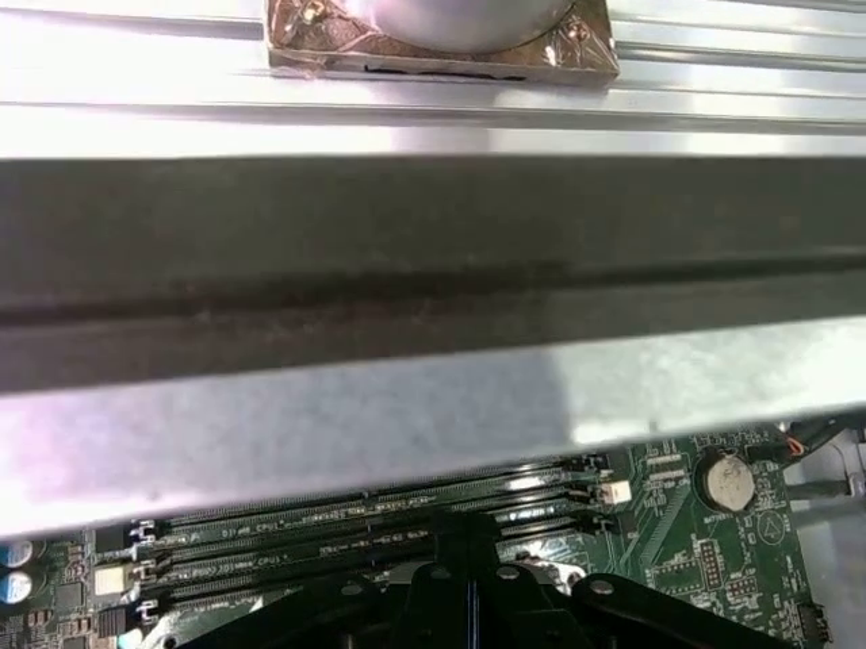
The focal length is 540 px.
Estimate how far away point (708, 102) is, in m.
0.271
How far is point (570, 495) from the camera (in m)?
0.186
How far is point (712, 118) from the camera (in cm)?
27.0
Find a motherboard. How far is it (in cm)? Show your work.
Pixel: (686, 514)
Opposite edges: (58, 537), (797, 537)
Apparent size = 797 − 58 = 739 px
Real size ≈ 25.6 cm
Depth = focal length × real size ÷ apparent size = 540 × 25.6 ÷ 739 = 18.7 cm
